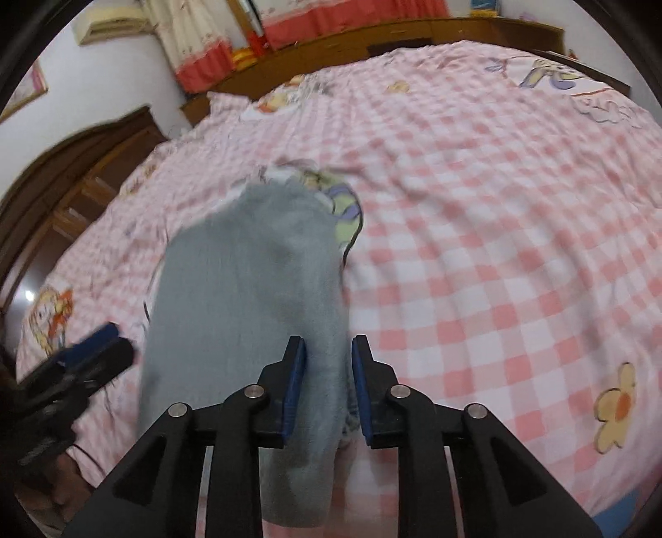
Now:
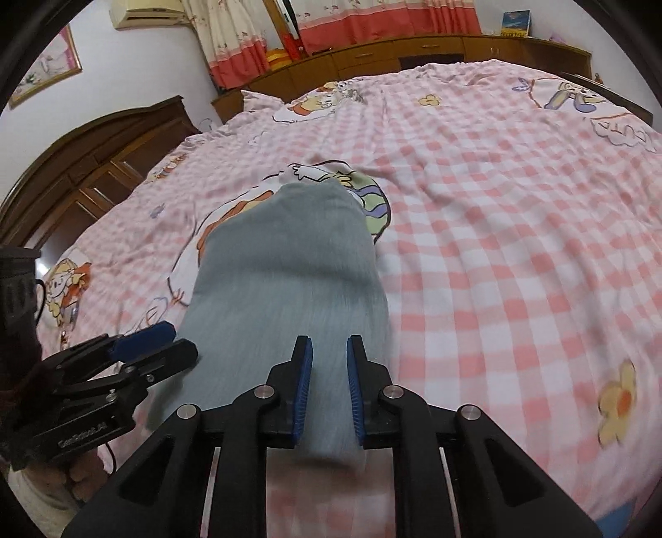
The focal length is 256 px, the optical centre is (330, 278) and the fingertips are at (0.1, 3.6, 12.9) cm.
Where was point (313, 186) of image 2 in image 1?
[276, 187]
